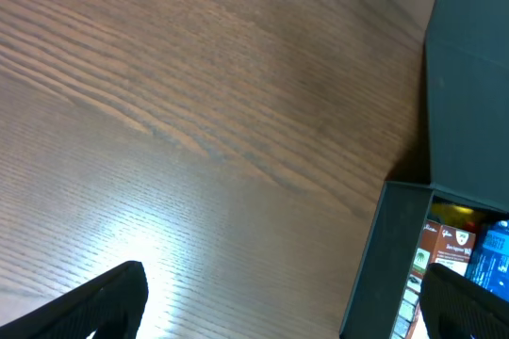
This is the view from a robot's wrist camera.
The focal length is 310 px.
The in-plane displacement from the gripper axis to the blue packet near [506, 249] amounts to 19.8 centimeters to the right and 10.7 centimeters down.
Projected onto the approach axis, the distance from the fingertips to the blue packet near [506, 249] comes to 13.8 centimeters.
